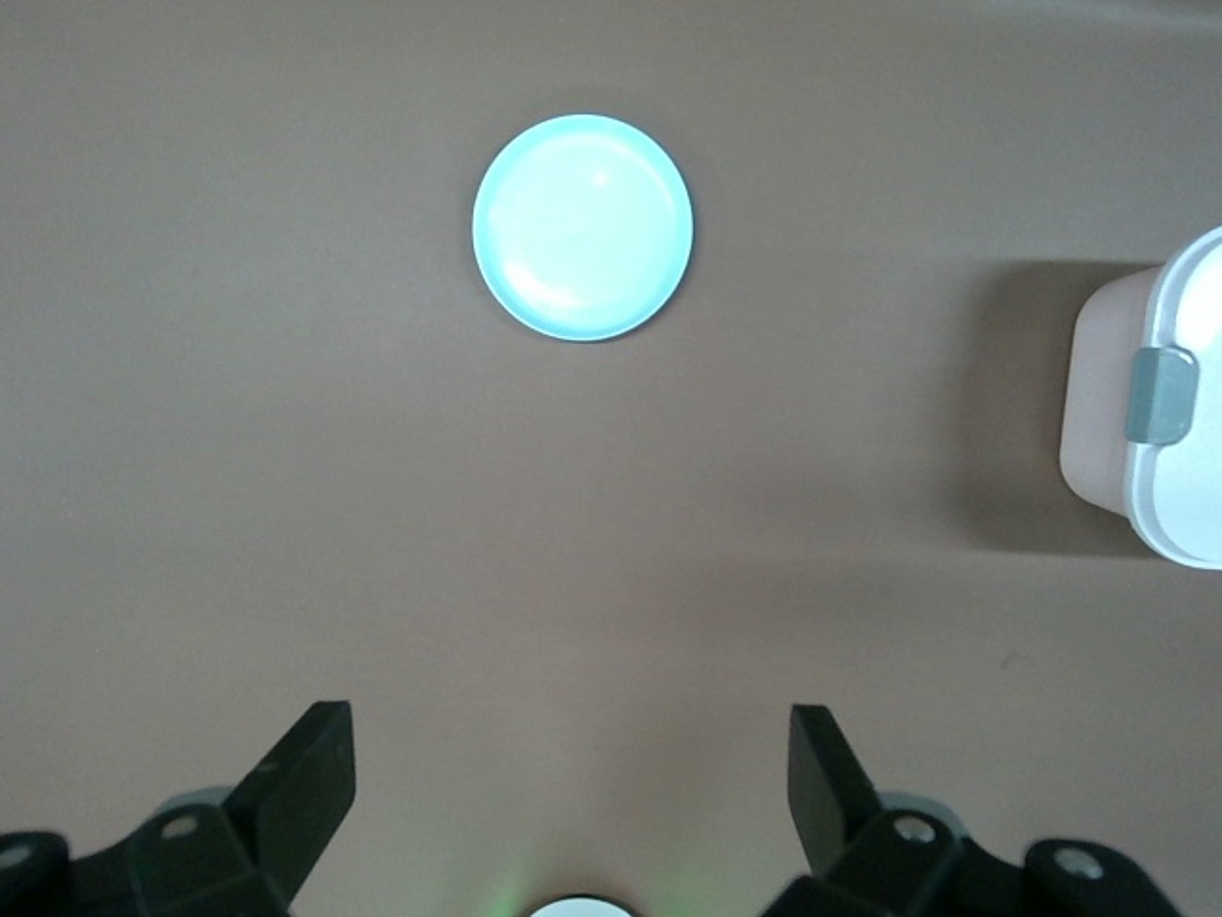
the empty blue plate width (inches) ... 7.4
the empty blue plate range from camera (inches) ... 24.9
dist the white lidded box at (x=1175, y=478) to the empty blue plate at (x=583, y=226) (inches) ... 18.9
